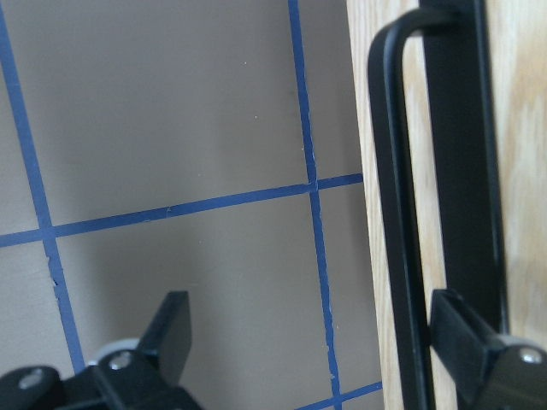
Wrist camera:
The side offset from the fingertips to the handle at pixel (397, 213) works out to 27mm right.
